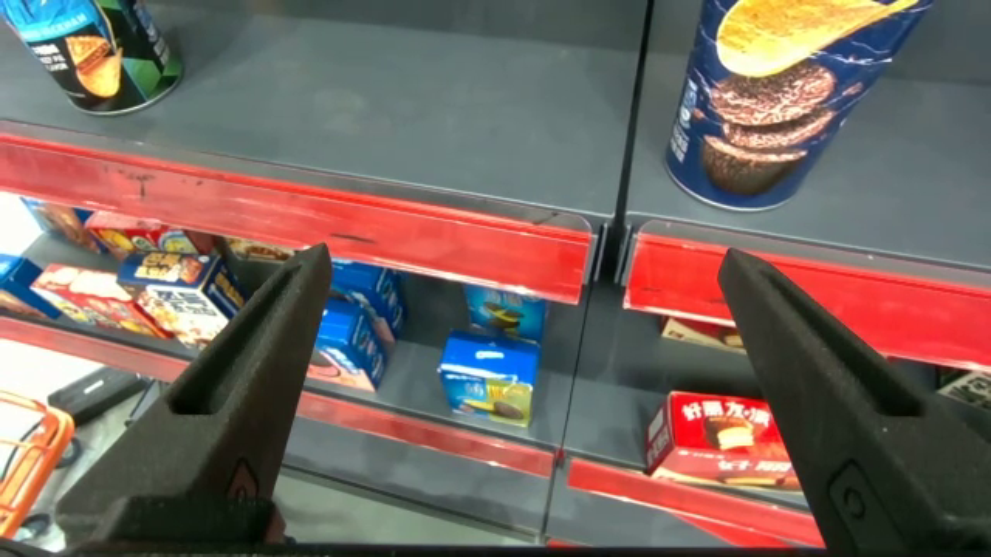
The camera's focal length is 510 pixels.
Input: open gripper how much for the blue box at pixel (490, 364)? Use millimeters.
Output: 99 mm
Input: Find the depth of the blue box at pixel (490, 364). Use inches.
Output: The depth is 20.2 in.
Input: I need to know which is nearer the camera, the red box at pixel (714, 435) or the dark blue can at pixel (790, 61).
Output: The closer one is the dark blue can.
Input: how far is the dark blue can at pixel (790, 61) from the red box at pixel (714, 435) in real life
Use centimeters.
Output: Looks like 38.3 cm.
